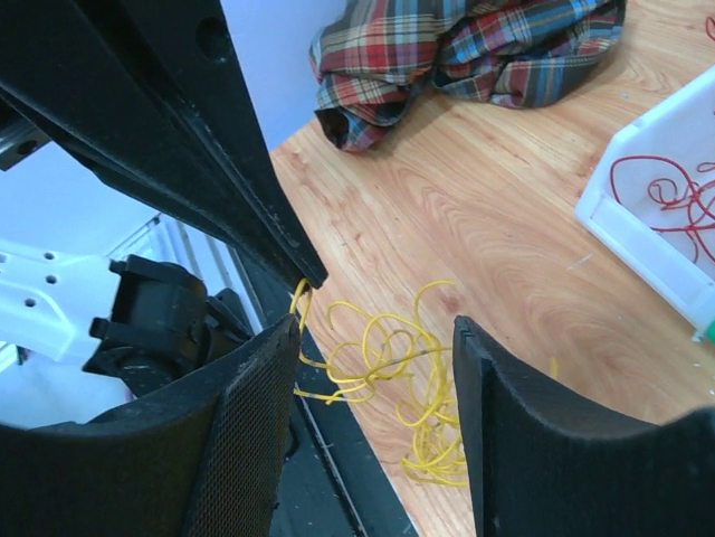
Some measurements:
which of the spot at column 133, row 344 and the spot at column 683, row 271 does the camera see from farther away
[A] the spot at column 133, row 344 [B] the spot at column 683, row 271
[A] the spot at column 133, row 344
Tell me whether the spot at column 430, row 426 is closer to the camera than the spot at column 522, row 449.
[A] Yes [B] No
[B] No
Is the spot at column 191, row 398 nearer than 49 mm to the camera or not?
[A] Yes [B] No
[B] No
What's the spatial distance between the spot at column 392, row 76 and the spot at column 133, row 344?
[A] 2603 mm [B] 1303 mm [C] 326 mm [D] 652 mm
[C] 326 mm
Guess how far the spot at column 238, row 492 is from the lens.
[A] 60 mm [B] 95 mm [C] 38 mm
[B] 95 mm
